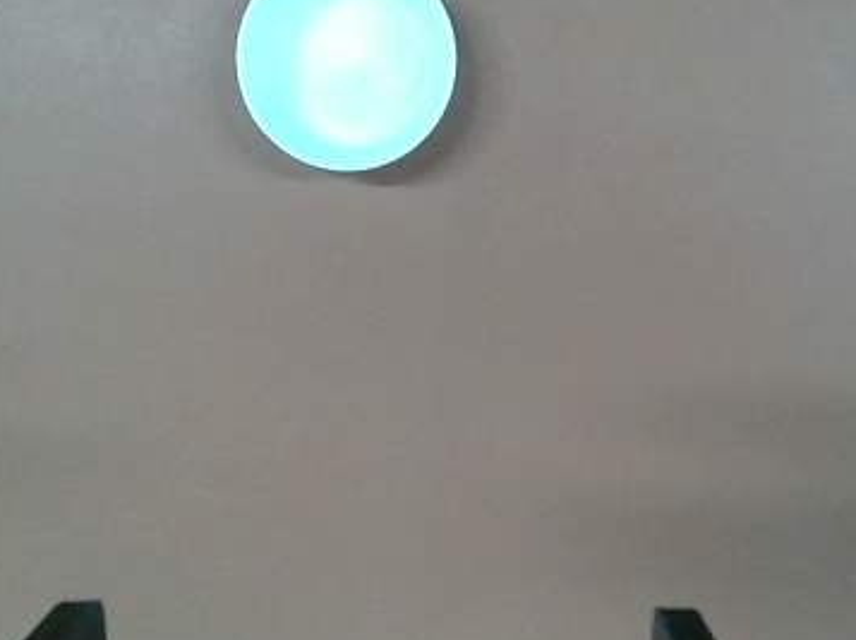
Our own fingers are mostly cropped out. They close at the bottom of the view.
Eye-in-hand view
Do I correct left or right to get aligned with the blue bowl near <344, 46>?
Left.
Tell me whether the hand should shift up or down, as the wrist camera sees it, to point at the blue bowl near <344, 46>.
Up.
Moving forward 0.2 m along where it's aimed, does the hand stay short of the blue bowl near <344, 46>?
Yes.
